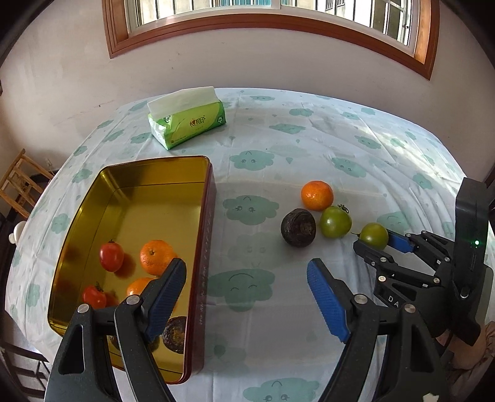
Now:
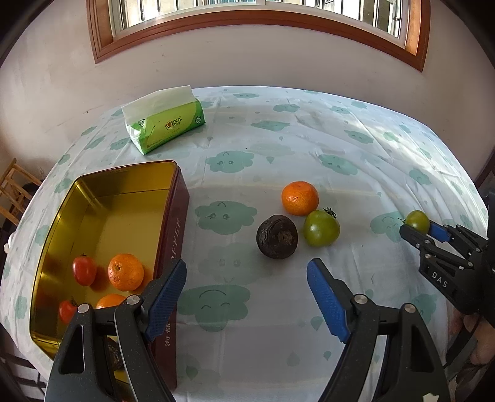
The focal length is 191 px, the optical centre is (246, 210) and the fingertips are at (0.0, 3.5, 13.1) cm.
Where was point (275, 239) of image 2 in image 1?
[298, 228]
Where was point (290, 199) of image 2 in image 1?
[309, 196]
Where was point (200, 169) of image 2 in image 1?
[225, 166]
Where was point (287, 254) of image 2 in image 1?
[307, 243]
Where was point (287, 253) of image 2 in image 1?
[307, 242]
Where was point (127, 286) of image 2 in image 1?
[160, 270]
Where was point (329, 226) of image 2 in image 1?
[342, 220]
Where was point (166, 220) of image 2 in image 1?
[203, 210]
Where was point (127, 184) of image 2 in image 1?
[155, 176]
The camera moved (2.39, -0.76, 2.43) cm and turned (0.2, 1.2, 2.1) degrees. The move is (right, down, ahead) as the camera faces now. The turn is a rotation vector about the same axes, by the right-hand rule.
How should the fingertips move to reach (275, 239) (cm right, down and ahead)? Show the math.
Same point in image 1: (298, 228)
Lens distortion: too large to triangulate
Depth: about 16.4 cm
Right of the camera = (x - centre x) * depth / focal length = (275 - 246) * 16.4 / 191 = 2.5 cm
Down from the camera = (y - centre y) * depth / focal length = (239 - 210) * 16.4 / 191 = 2.5 cm
Offset = (right, down, depth) - fingertips = (2.5, 2.5, 16.4) - (0.0, 3.5, 13.1) = (2.5, -1.0, 3.3) cm
Is that point where the fingertips would close? no
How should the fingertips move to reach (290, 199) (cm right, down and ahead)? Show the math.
Same point in image 1: (309, 196)
Lens distortion: too large to triangulate
Depth: about 19.2 cm
Right of the camera = (x - centre x) * depth / focal length = (290 - 246) * 19.2 / 191 = 4.4 cm
Down from the camera = (y - centre y) * depth / focal length = (199 - 210) * 19.2 / 191 = -1.1 cm
Offset = (right, down, depth) - fingertips = (4.4, -1.1, 19.2) - (0.0, 3.5, 13.1) = (4.4, -4.6, 6.1) cm
Is that point where the fingertips would close? no
